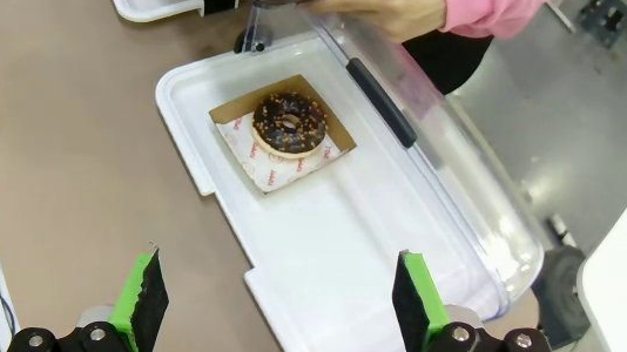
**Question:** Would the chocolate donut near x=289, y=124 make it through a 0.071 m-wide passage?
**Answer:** no

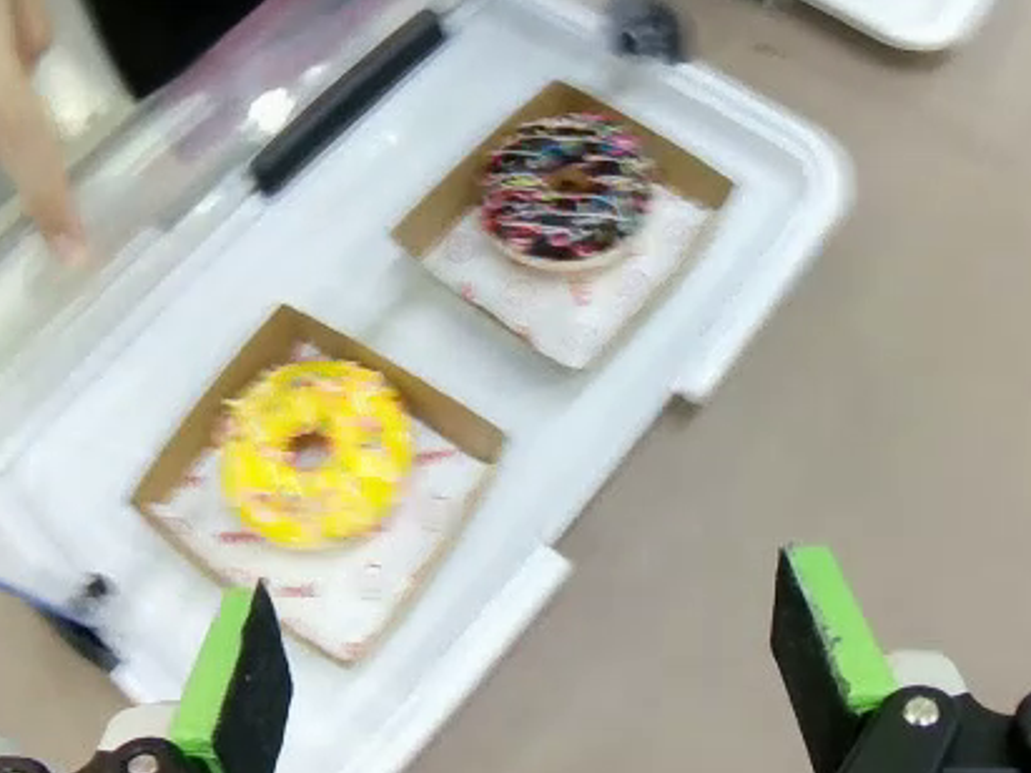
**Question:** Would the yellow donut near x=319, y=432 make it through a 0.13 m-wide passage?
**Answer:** yes

